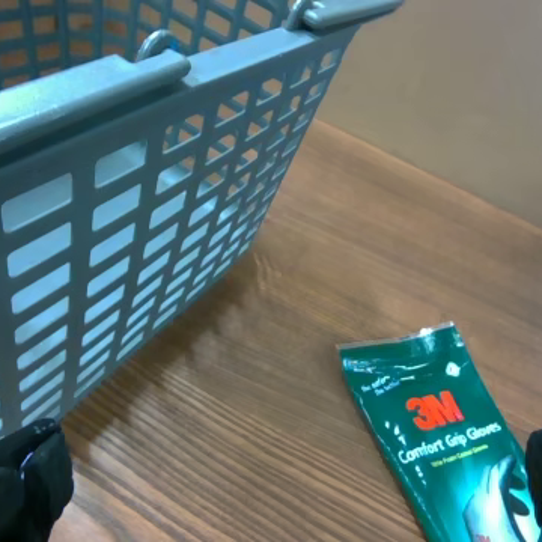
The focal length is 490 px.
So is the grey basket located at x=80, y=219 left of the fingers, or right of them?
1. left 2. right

1

